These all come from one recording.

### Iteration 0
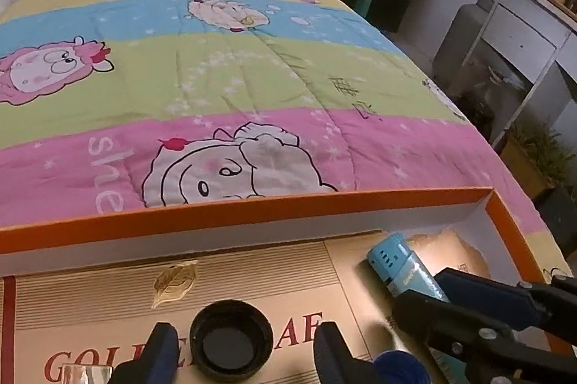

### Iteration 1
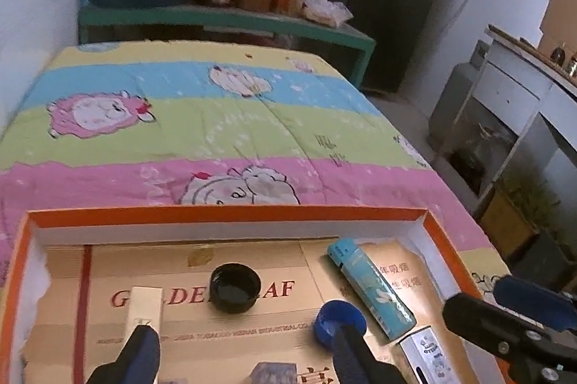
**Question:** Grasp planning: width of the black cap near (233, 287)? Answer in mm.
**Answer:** about 30 millimetres

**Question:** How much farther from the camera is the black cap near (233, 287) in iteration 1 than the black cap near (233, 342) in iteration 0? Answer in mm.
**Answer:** 82 millimetres

